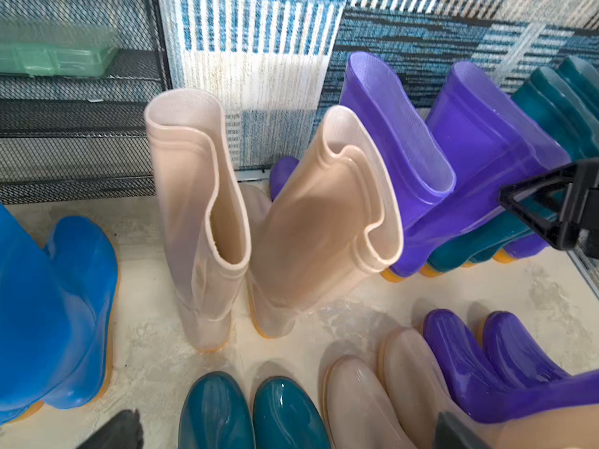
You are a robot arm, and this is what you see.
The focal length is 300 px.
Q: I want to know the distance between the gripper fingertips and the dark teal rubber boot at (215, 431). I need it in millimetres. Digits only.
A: 264
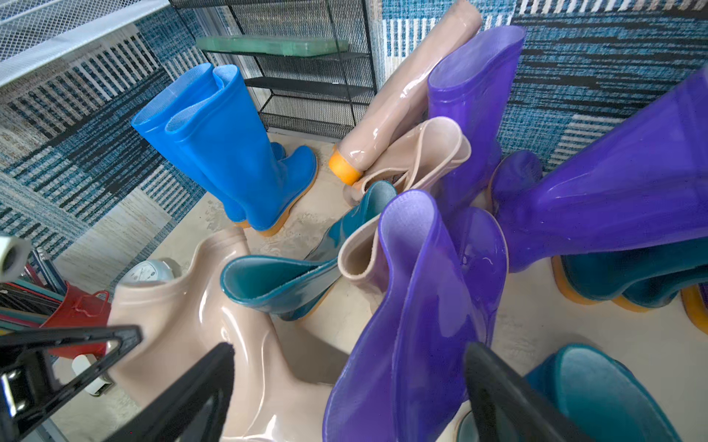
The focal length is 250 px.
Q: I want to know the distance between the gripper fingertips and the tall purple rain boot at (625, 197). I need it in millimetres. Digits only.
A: 299
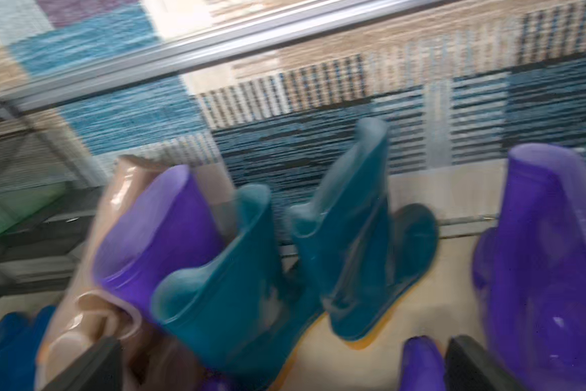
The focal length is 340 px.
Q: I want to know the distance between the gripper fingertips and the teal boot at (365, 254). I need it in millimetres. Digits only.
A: 334
